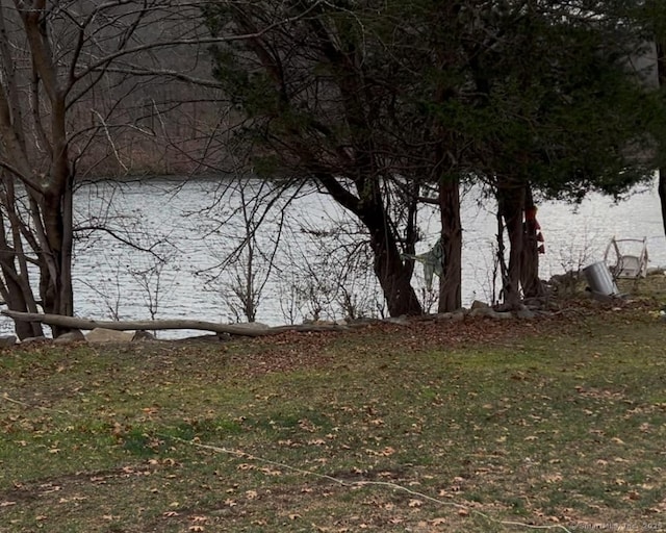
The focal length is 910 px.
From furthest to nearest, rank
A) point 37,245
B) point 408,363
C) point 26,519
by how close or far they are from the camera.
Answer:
point 37,245, point 408,363, point 26,519

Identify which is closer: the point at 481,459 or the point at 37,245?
the point at 481,459

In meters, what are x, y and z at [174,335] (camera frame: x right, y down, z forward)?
(-2.29, 1.00, 13.10)

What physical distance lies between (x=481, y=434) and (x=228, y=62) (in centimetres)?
629

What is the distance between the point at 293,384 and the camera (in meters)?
7.21

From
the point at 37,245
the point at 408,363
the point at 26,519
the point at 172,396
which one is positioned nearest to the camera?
the point at 26,519

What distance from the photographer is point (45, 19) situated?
977 centimetres

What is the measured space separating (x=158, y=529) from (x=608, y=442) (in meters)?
2.92

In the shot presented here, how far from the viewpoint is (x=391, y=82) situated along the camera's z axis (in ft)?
33.6

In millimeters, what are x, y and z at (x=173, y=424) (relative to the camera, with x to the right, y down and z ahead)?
(-1035, 1021, 5871)

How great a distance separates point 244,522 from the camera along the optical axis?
4.12 metres

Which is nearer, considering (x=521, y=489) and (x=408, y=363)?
(x=521, y=489)

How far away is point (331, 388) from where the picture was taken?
701cm

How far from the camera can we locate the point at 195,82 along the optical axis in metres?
10.2

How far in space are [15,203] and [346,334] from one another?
16.3ft

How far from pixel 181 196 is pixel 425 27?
12.1m

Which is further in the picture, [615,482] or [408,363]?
[408,363]

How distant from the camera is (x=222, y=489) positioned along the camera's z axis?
461 cm

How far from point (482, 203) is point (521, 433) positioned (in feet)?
21.7

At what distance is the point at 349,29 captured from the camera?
9234 mm

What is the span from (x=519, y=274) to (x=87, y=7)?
257 inches

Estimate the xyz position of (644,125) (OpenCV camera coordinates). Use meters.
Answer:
(3.23, -1.46, 9.39)

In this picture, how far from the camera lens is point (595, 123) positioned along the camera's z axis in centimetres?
901
